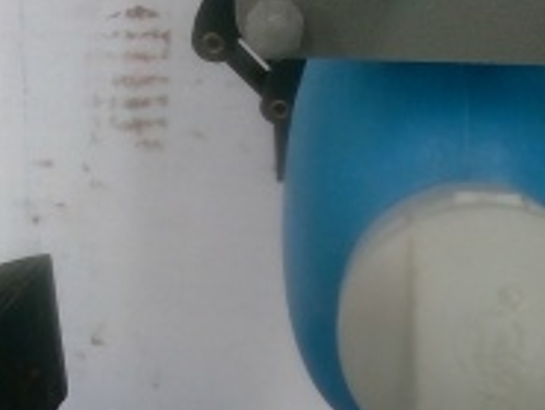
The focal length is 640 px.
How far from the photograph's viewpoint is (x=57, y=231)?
13.97 inches

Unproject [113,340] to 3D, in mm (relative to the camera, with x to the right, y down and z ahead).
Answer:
(-91, 78, 363)

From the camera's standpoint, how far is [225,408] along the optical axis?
1.197 ft

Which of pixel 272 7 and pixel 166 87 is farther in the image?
pixel 166 87

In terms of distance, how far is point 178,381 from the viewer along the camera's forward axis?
364mm

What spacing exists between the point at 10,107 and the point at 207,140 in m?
0.108

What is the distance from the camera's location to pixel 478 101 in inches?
2.53

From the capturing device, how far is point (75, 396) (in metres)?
0.371

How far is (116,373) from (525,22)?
35.1cm

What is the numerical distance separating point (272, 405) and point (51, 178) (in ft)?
0.582

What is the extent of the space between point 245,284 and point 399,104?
0.959 feet

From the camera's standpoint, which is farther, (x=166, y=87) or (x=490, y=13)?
(x=166, y=87)

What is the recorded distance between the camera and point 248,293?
35.2cm

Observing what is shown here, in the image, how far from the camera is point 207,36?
0.145m

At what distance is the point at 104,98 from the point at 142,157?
36 millimetres

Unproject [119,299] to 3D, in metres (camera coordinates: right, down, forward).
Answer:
(-0.086, 0.053, 0.359)

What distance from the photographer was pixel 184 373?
0.363m

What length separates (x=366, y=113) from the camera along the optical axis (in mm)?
67

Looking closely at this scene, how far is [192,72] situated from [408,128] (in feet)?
0.925

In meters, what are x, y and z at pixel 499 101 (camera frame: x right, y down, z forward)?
(0.023, -0.010, 0.064)
